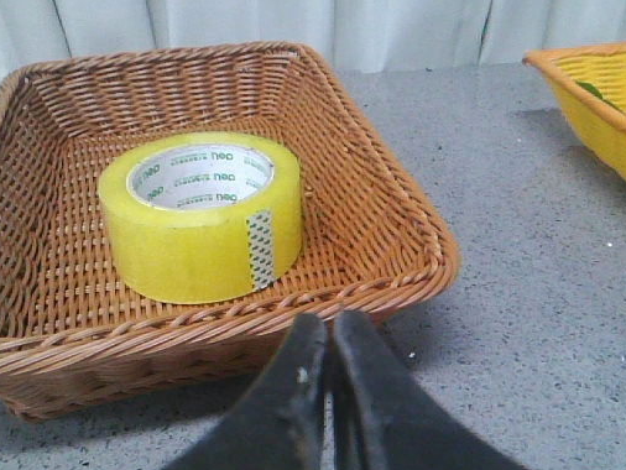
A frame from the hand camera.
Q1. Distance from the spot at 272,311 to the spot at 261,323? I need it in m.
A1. around 0.007 metres

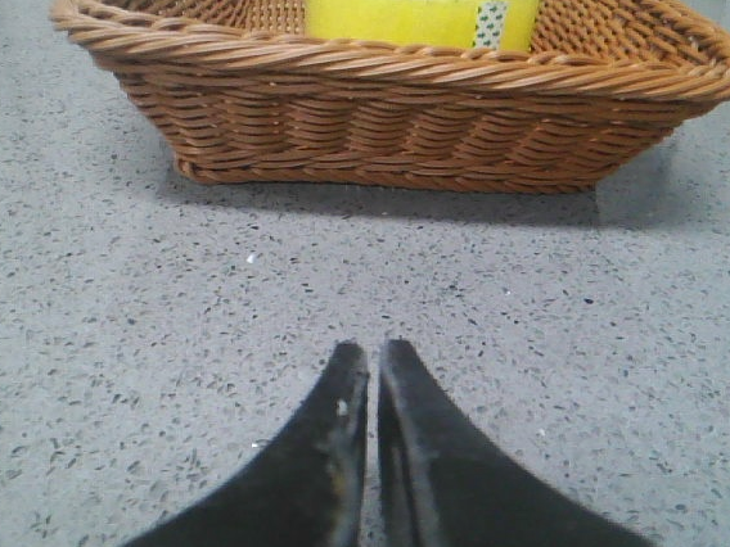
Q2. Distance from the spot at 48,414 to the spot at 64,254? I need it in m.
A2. around 0.066 metres

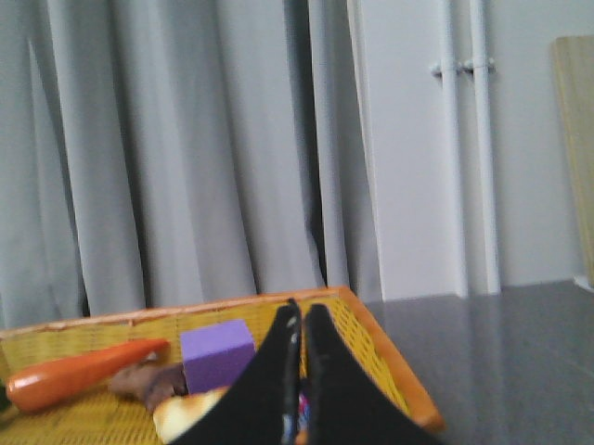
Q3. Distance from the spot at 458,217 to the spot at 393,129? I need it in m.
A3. around 0.162 metres

